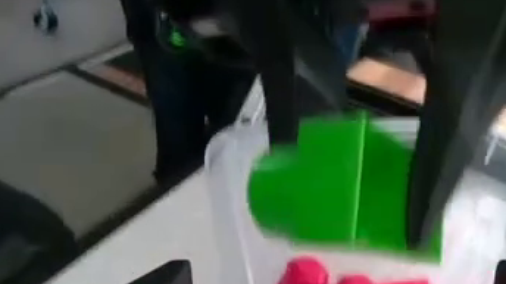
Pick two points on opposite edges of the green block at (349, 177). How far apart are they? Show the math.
Real size ≈ 3.3 cm
Opposite edges: (340, 246), (358, 113)
Apparent size = √((358 - 340)² + (246 - 113)²) = 134 px
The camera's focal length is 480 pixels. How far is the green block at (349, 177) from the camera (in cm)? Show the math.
Depth = focal length · real size / apparent size = 480 · 3.3 / 134 = 11.8 cm
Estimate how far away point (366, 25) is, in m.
0.182
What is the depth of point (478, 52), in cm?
12.1
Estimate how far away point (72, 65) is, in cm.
263.1
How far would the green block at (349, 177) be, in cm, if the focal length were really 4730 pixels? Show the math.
Depth = focal length · real size / apparent size = 4730 · 3.3 / 134 = 116.5 cm
